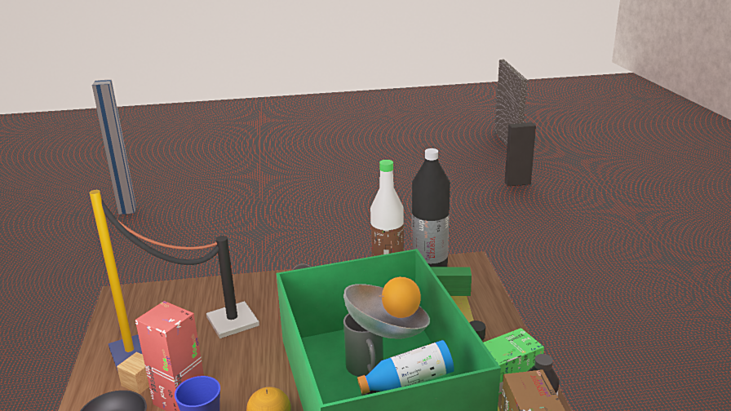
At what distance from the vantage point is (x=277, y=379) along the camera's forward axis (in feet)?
4.580

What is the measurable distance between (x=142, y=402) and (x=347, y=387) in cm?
38.0

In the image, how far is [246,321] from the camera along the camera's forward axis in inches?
60.77

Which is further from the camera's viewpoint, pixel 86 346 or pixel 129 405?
pixel 86 346

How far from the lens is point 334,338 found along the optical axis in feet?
4.930

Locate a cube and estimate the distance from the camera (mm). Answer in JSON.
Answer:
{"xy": [134, 373], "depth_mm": 1347}

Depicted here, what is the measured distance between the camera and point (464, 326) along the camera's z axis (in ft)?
4.173

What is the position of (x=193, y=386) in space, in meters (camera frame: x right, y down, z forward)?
(-0.309, 0.325, 1.278)

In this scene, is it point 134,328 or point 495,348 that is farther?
point 134,328

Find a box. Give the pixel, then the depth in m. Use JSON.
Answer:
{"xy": [169, 351], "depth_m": 1.236}

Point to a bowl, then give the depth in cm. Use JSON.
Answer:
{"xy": [377, 310], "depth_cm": 138.8}

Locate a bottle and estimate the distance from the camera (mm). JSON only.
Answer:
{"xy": [409, 369], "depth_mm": 1209}

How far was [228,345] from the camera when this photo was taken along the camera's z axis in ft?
4.908

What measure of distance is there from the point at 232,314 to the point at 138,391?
0.263 metres

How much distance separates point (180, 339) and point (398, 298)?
1.310 ft

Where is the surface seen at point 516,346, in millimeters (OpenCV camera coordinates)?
(286, 269, 1350)

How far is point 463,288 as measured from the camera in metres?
1.625

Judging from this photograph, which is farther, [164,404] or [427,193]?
[427,193]

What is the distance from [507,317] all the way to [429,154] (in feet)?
1.308

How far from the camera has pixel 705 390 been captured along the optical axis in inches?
100.72

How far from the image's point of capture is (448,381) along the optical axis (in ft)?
3.716
